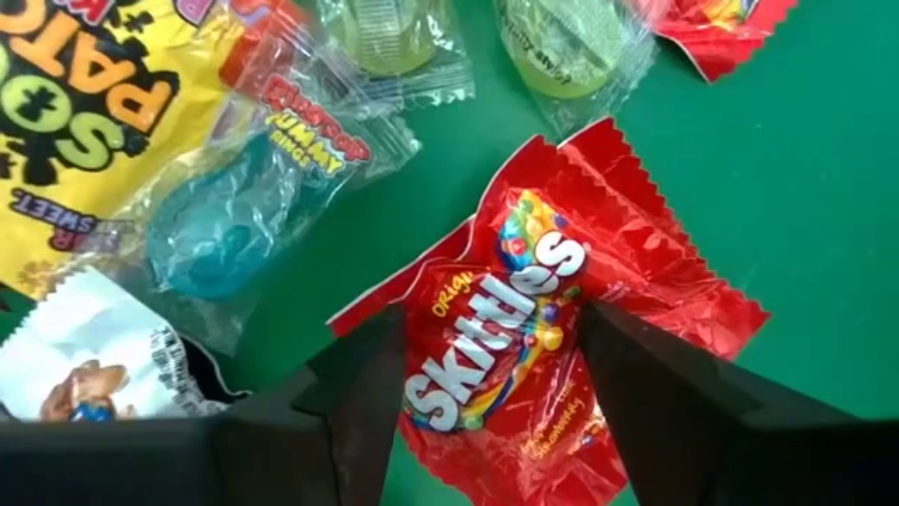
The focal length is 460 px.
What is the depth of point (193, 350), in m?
0.094
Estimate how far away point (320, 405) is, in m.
0.061
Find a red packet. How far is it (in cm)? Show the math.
Position in the image: (503, 429)
Edges: (419, 457), (676, 224)
Apparent size = √((676 - 419)² + (457 - 224)²) = 347 px
Real size ≈ 8.1 cm
Depth = focal length · real size / apparent size = 460 · 8.1 / 347 = 10.7 cm
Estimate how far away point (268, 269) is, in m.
0.102
